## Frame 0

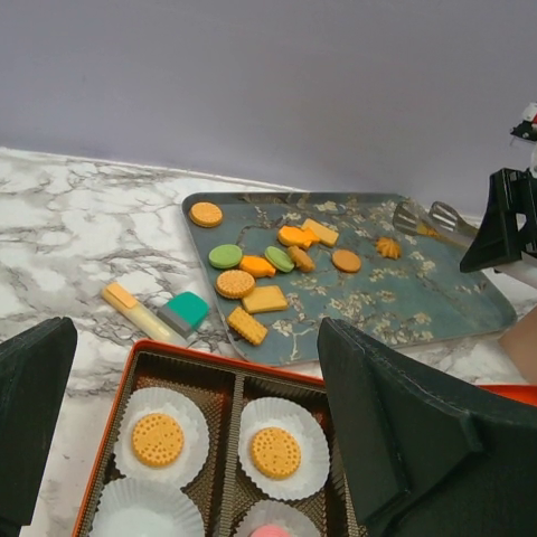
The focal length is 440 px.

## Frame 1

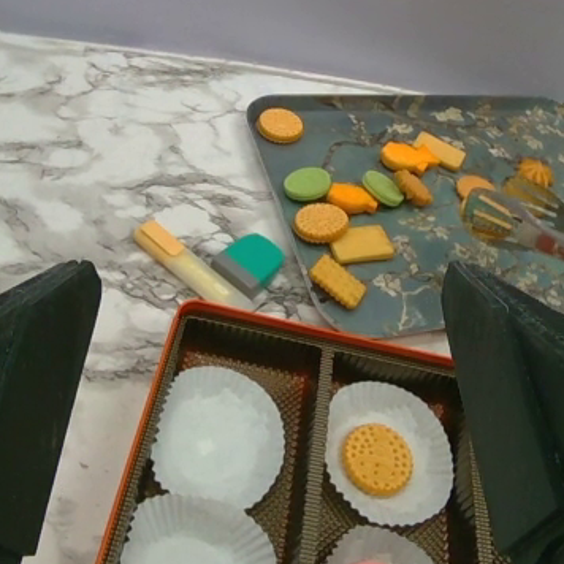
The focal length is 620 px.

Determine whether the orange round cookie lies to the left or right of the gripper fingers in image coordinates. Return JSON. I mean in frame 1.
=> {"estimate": "right"}
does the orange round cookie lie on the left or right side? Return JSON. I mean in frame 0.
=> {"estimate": "left"}
